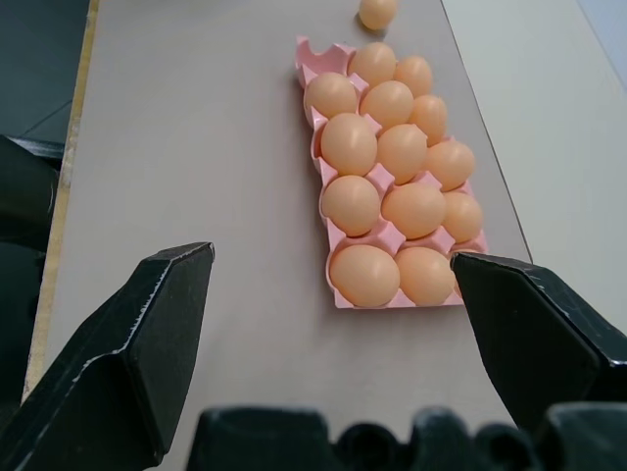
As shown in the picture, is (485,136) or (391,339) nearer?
(391,339)

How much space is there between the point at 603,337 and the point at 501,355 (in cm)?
2.4

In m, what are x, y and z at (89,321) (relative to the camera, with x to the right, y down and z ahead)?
(-0.035, 0.014, 0.061)

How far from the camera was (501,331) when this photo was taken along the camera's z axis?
0.08 meters

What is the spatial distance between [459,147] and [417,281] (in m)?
0.13

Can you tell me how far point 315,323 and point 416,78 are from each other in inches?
9.20

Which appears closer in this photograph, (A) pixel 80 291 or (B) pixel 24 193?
(A) pixel 80 291

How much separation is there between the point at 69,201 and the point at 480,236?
0.912 feet

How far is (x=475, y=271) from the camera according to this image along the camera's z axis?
0.09 metres

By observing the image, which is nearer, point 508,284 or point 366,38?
point 508,284

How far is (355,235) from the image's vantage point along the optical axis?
0.25 meters

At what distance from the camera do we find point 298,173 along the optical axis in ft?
0.94

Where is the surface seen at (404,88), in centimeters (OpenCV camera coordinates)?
(7.5, -11.5, 30.5)

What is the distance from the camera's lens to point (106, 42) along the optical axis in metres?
0.28

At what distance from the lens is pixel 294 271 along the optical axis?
0.25 metres

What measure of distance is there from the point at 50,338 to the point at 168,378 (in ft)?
0.52

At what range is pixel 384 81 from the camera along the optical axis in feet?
1.07

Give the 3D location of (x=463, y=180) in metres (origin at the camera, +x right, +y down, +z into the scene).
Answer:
(0.121, -0.043, 0.304)

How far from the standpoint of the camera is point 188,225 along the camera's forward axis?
0.24 metres

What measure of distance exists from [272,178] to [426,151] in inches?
4.65

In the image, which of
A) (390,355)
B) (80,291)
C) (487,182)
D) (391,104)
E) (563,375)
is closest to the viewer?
(563,375)

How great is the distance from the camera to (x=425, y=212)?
0.26 meters

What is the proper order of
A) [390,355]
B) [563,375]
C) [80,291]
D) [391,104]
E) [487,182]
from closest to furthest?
[563,375], [80,291], [390,355], [391,104], [487,182]
